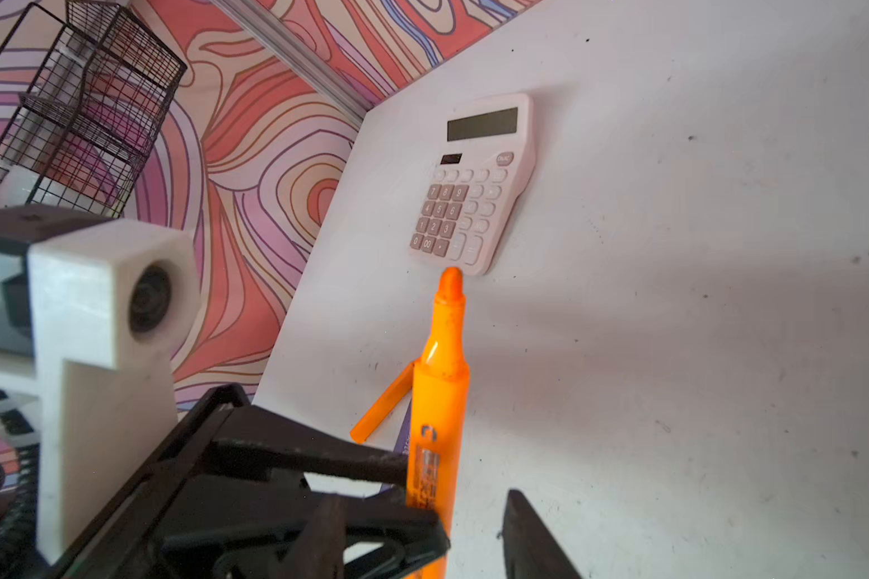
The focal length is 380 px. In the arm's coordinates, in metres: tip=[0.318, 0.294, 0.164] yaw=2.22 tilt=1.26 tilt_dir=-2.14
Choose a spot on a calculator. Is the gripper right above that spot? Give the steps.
Calculator: pixel (473, 190)
Spot straight below the gripper: (637, 549)
Offset right in the picture ~ -0.043 m
Offset up in the picture ~ 0.258 m
Picture right, in the arm's axes = (cos(yaw), sin(yaw)) = (cos(2.22), sin(2.22)) = (-0.605, 0.797)
Picture up, in the arm's axes = (-sin(yaw), cos(yaw)) = (-0.797, -0.605)
Move = offset right * picture right + offset up * picture up = -0.043 * (-0.605, 0.797) + 0.258 * (-0.797, -0.605) = (-0.180, -0.190) m
Target = tip + move = (0.318, 0.294) + (-0.180, -0.190) = (0.138, 0.104) m
Distance to move = sqrt((-0.180)**2 + (-0.190)**2) = 0.262 m
Lined up (within 0.02 m)? 0.262 >= 0.02, so no
